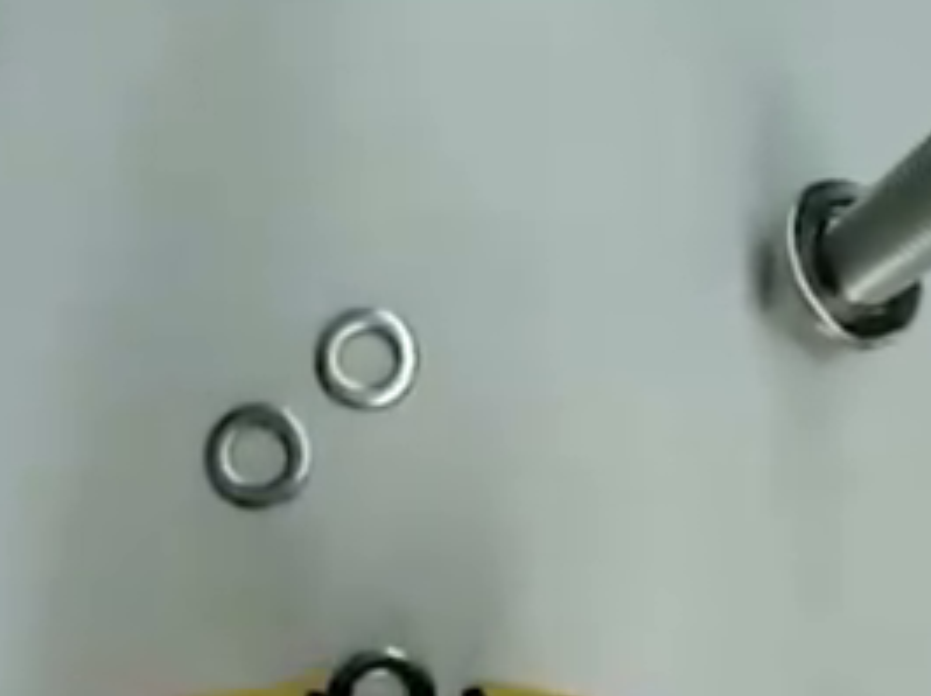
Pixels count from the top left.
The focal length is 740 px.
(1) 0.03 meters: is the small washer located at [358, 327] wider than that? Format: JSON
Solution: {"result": false}
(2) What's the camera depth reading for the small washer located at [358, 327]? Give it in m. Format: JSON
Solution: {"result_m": 0.138}
